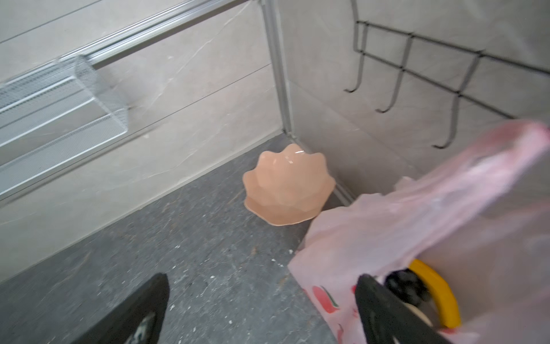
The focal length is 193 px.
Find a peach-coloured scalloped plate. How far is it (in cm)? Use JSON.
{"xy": [285, 184], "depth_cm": 59.6}
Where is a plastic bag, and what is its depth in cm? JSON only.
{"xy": [417, 214], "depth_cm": 13.3}
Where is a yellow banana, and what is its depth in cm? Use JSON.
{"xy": [443, 289], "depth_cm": 33.0}
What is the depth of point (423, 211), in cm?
12.9
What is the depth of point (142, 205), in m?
0.696
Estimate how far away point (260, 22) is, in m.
0.530
